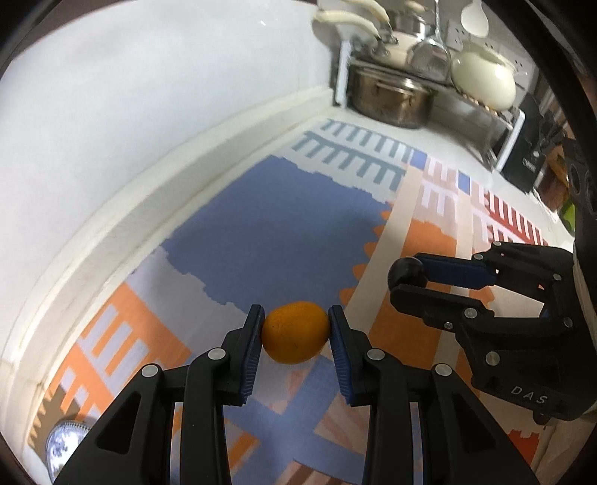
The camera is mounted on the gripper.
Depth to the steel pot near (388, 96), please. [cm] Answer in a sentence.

The distance from the camera to the steel pot near (388, 96) is 35 cm.

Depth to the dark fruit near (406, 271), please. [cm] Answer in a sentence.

The distance from the camera to the dark fruit near (406, 271) is 12 cm.

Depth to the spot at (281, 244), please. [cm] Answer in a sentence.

The distance from the camera to the spot at (281, 244) is 21 cm.

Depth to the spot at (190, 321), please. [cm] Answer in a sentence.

The distance from the camera to the spot at (190, 321) is 16 cm.

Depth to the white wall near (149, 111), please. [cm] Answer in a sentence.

The distance from the camera to the white wall near (149, 111) is 15 cm.

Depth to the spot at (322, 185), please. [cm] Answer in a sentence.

The distance from the camera to the spot at (322, 185) is 26 cm.

